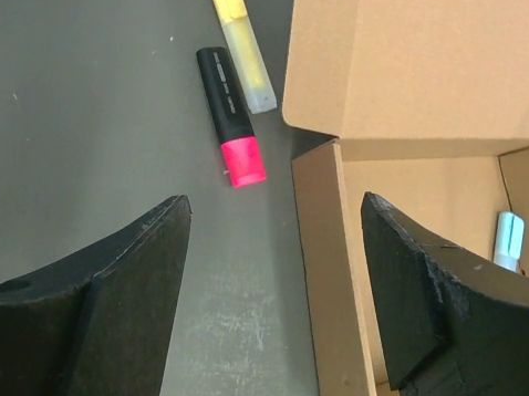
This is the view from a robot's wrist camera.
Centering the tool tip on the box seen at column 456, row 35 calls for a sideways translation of 13.3cm to the right.
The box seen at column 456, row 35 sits 31.5cm from the camera.
